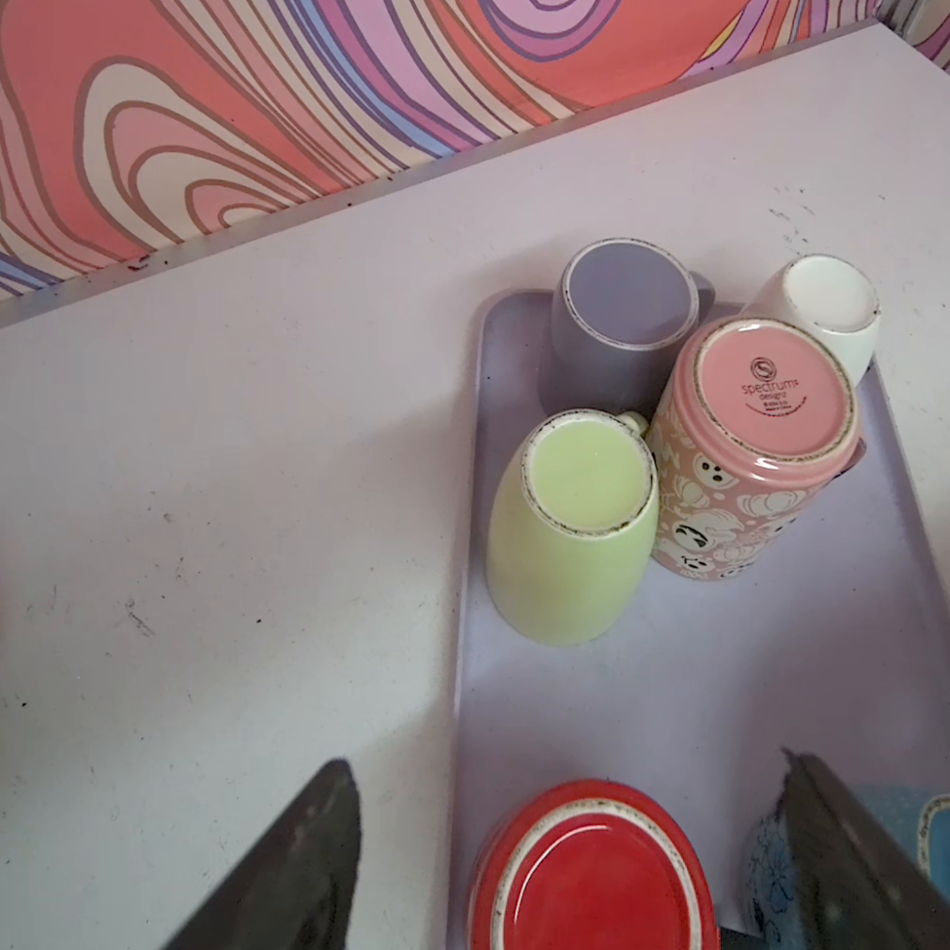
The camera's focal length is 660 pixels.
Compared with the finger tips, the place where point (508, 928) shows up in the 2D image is lower.
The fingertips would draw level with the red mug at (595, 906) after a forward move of 66 mm.
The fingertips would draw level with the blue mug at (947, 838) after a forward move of 81 mm.
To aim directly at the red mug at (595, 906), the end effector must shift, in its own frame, down.
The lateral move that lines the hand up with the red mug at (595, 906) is 9 mm to the right.
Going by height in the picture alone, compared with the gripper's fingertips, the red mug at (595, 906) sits lower.
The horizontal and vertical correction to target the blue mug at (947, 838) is 133 mm to the right and 135 mm down.
